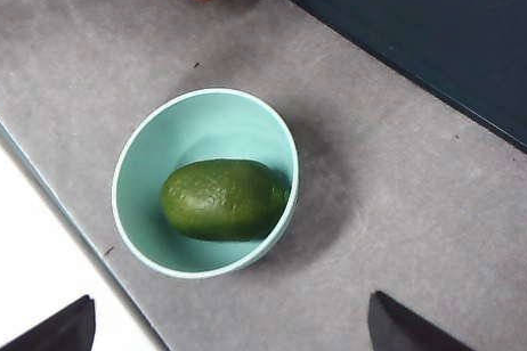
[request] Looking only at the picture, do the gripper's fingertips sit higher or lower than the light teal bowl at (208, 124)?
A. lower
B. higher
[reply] A
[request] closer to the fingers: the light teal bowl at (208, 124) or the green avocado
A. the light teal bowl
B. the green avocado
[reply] B
